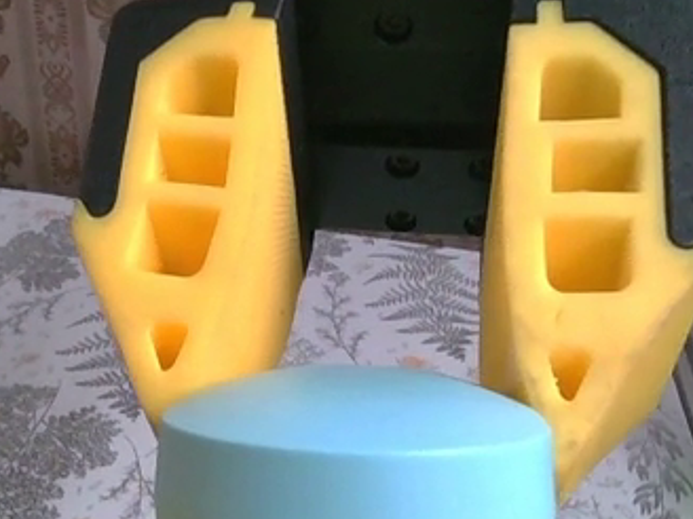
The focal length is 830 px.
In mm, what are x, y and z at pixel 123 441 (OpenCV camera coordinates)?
(-135, 111, 486)

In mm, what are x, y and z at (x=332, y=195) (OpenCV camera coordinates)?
(-3, -13, 167)

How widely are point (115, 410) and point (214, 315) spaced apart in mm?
433

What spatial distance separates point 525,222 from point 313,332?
497 millimetres

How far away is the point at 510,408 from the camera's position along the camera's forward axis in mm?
84

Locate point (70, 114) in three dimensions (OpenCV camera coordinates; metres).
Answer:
(-0.265, -0.139, 0.770)

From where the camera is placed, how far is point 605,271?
0.360 feet

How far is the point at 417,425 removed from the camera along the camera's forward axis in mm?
73

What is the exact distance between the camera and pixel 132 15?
12.3cm

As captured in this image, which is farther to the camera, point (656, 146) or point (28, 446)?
point (28, 446)

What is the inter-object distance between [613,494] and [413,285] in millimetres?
229

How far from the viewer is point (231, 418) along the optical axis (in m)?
0.075

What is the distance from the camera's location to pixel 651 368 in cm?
10.3

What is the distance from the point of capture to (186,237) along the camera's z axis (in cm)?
11.3

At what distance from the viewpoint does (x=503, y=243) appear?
0.346 feet

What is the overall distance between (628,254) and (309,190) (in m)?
0.066

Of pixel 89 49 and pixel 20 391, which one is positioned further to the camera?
pixel 89 49

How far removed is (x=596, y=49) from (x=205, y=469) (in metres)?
0.079

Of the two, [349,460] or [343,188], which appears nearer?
[349,460]

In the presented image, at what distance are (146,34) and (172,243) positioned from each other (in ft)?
0.109

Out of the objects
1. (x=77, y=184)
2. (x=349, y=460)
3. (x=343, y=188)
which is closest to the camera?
(x=349, y=460)

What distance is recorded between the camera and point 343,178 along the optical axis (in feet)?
0.540

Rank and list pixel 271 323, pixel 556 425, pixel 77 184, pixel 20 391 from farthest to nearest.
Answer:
1. pixel 77 184
2. pixel 20 391
3. pixel 271 323
4. pixel 556 425
